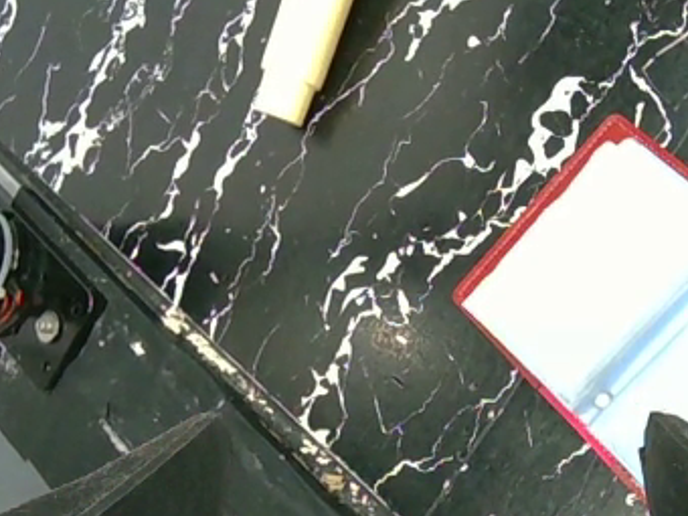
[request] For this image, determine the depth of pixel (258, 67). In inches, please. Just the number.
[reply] 17.8
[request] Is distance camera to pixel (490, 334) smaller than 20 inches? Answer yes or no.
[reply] yes
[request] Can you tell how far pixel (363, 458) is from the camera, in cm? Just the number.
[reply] 35.9
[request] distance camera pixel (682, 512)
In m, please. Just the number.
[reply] 0.117
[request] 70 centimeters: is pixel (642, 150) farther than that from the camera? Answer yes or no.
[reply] no
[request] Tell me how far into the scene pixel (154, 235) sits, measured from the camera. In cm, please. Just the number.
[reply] 47.1
